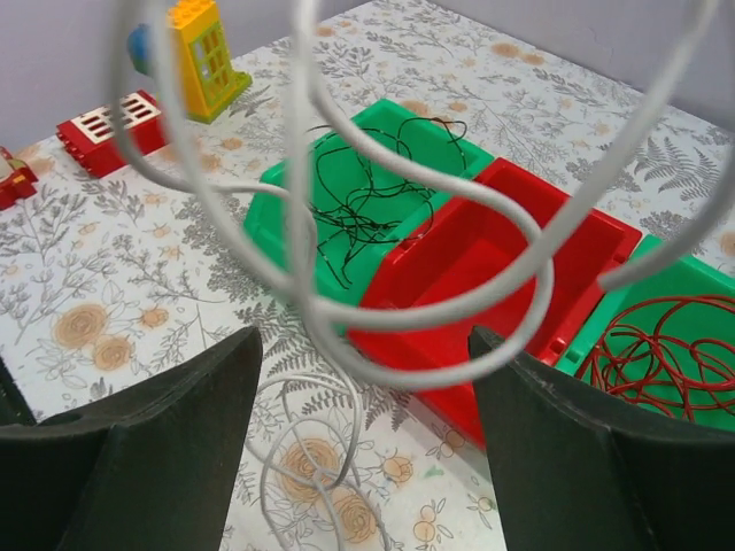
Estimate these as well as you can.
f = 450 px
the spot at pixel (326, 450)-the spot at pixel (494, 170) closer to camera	spot at pixel (326, 450)
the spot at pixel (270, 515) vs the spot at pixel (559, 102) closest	spot at pixel (270, 515)
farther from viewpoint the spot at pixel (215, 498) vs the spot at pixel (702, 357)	spot at pixel (702, 357)
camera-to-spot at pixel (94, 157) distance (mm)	437
